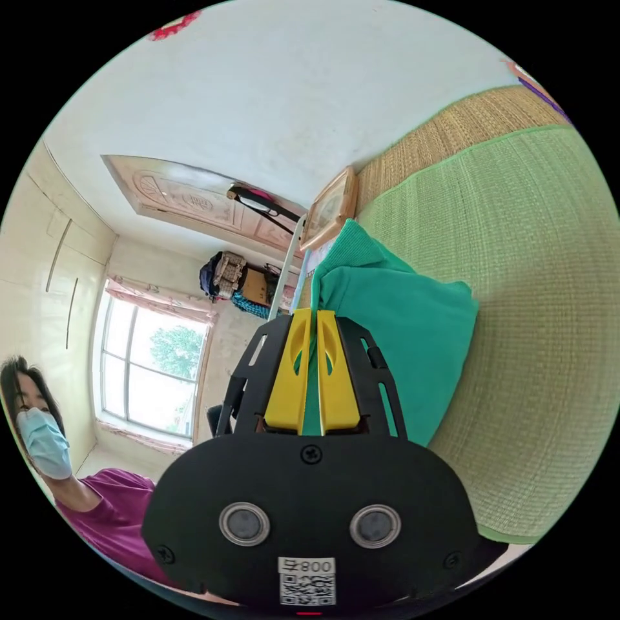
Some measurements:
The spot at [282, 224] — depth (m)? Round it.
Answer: 1.4
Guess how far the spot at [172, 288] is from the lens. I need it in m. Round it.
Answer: 2.7
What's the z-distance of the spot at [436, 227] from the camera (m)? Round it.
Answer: 0.4
